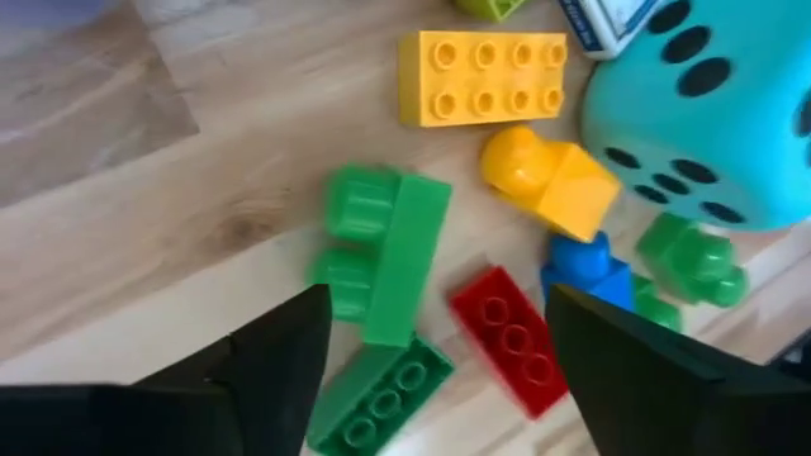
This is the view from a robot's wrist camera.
Prompt: Euclidean distance, fingertips → the red brick in m? Roughly is fine.
Response: The fingertips are 0.10 m from the red brick.

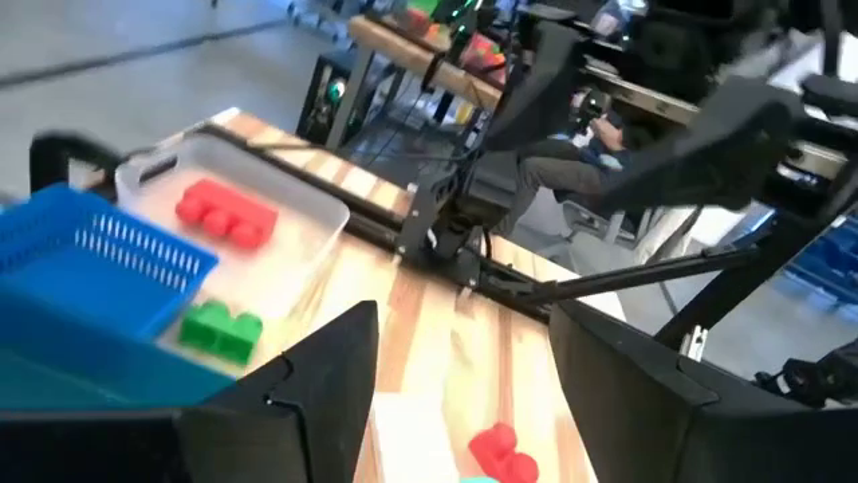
Prompt: Euclidean distance, fingertips → the green brick at (220, 329) in m? Roughly is fine.
Response: The fingertips are 0.33 m from the green brick at (220, 329).

